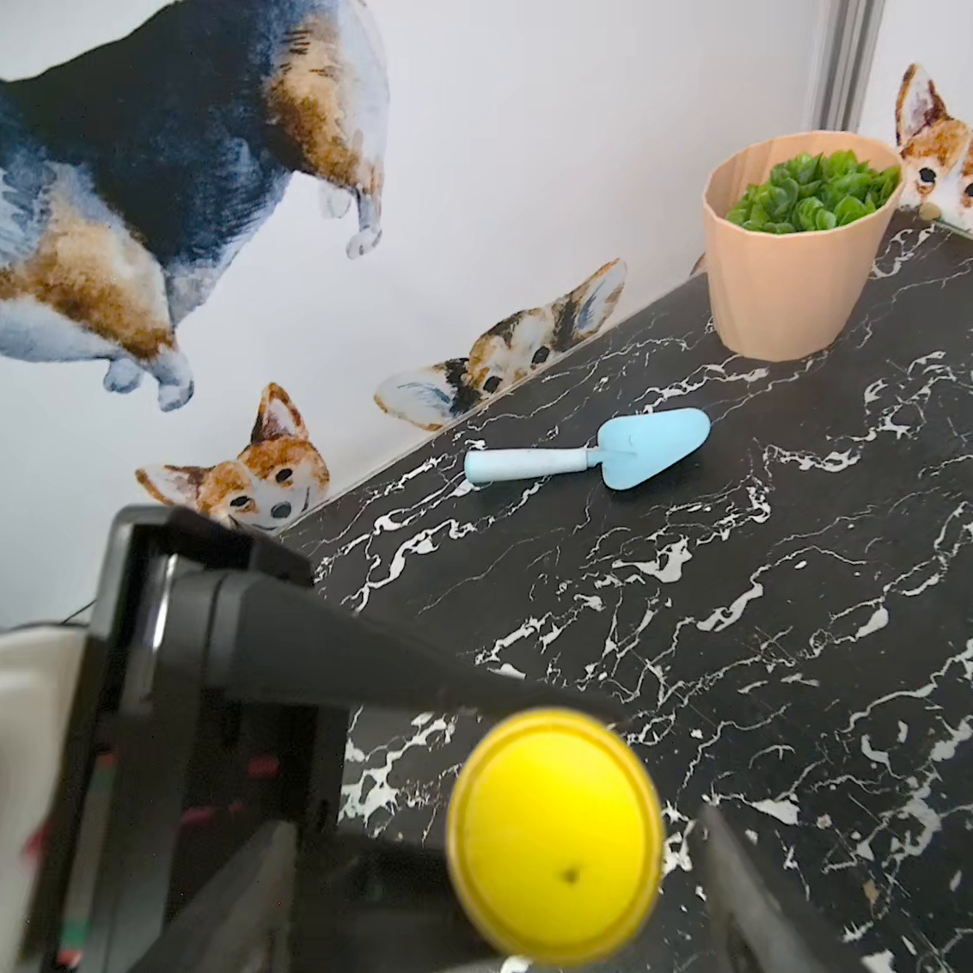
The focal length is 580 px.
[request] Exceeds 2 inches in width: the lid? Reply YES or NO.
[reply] NO
